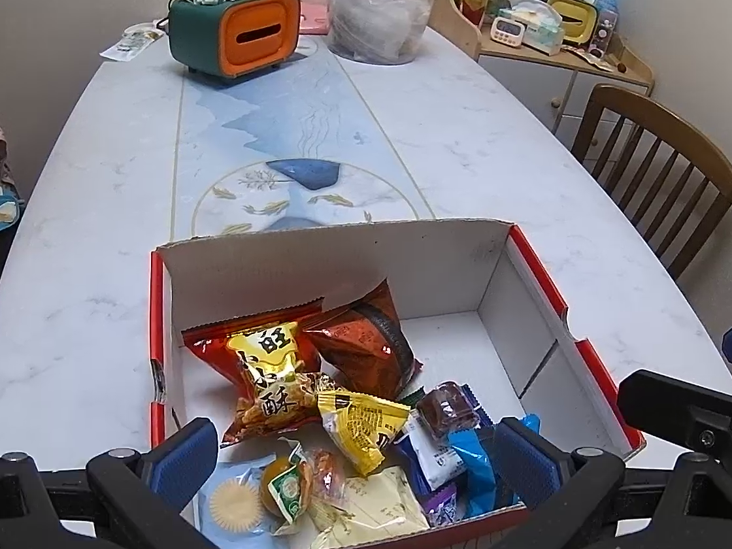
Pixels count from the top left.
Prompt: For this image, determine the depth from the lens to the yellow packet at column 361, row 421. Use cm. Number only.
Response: 31.0

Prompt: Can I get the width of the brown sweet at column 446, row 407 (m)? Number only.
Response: 0.038

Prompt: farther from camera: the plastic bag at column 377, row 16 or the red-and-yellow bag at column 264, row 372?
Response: plastic bag

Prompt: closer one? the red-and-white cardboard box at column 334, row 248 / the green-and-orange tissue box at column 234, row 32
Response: red-and-white cardboard box

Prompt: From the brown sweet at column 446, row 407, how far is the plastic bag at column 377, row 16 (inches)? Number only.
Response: 30.3

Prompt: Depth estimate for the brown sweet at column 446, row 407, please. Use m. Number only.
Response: 0.320

